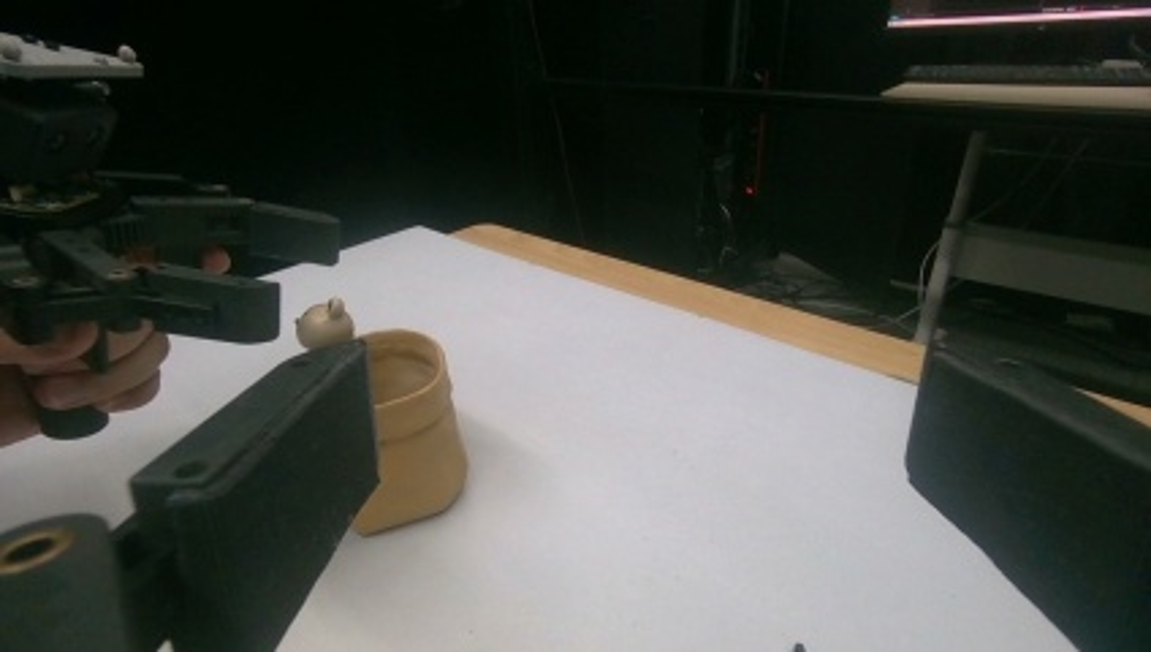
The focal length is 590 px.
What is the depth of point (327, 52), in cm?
117.3
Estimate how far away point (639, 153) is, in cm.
157.3
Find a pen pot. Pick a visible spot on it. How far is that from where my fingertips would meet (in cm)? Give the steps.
Where the fingertips would meet: pixel (622, 360), depth ~ 11.2 cm
Pen pot: pixel (416, 427), depth ~ 27.0 cm
Ahead = object depth - fingertip depth = 27.0 - 11.2 = 15.8 cm
Right of the fingertips ~ -8.2 cm
Down from the fingertips ~ 4.0 cm
Straight-line distance = sqrt(ahead**2 + right**2 + down**2) = sqrt(15.8**2 + (-8.2)**2 + 4.0**2) = 18.2 cm
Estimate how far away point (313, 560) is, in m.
0.074
